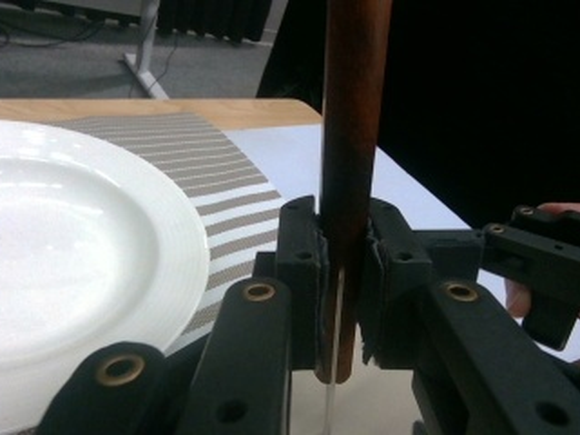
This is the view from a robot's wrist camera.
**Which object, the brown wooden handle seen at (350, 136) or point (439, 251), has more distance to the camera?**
Point (439, 251)

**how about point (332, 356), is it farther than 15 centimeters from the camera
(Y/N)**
N

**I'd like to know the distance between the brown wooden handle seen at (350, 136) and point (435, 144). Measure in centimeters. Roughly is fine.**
About 88 centimeters

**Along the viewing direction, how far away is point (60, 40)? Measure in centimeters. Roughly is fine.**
About 171 centimeters

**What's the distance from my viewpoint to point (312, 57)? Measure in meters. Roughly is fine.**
About 1.38 meters

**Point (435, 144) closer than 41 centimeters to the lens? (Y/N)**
N

